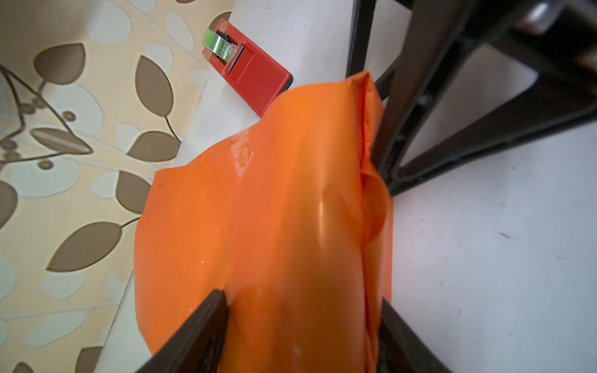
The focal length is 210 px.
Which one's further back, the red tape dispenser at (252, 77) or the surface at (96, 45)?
Between the red tape dispenser at (252, 77) and the surface at (96, 45), the greater distance from the camera belongs to the surface at (96, 45).
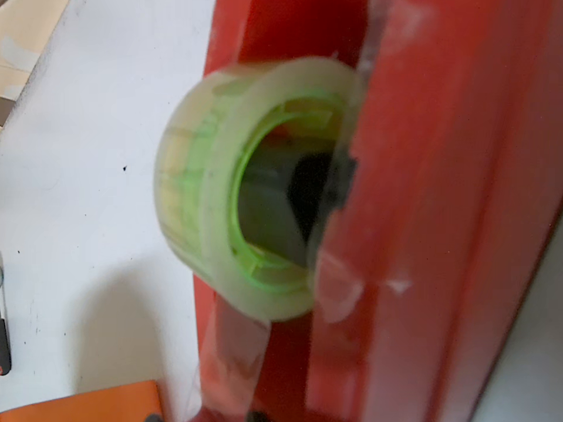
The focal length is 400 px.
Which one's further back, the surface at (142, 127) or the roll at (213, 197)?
Between the surface at (142, 127) and the roll at (213, 197), the greater distance from the camera belongs to the surface at (142, 127).
